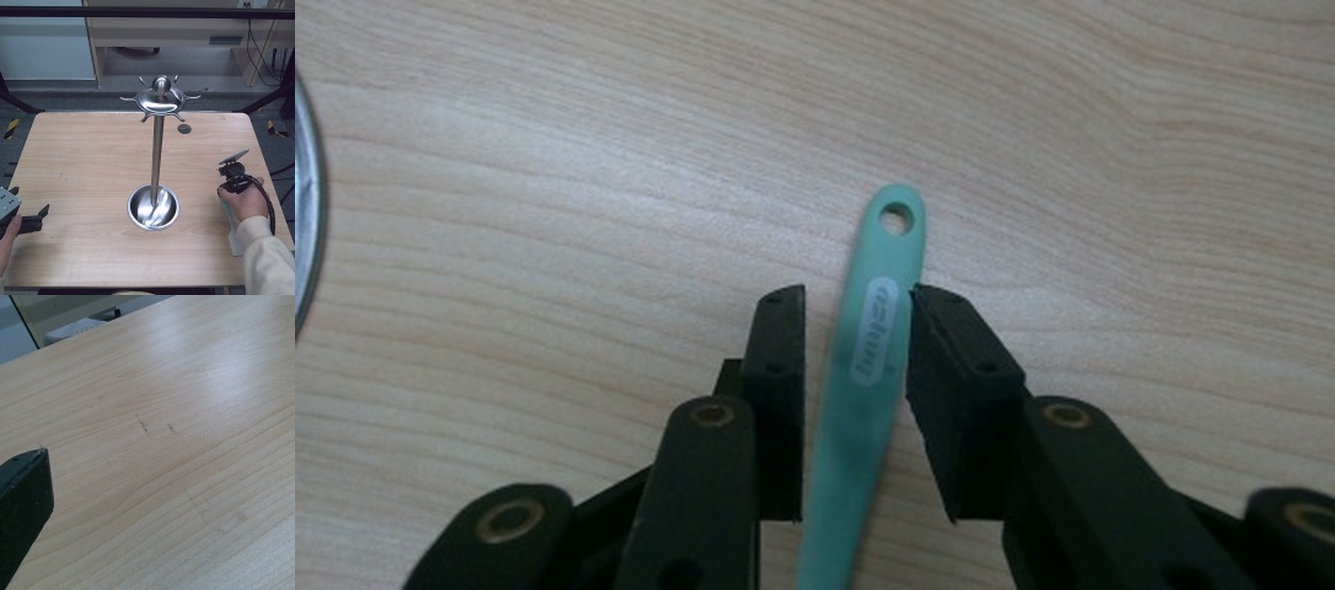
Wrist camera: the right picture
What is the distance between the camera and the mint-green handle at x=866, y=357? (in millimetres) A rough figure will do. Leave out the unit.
109
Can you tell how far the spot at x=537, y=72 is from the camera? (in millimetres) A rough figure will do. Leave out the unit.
130
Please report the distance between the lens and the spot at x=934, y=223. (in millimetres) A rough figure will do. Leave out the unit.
130
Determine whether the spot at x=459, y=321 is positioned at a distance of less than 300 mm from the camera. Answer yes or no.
Yes
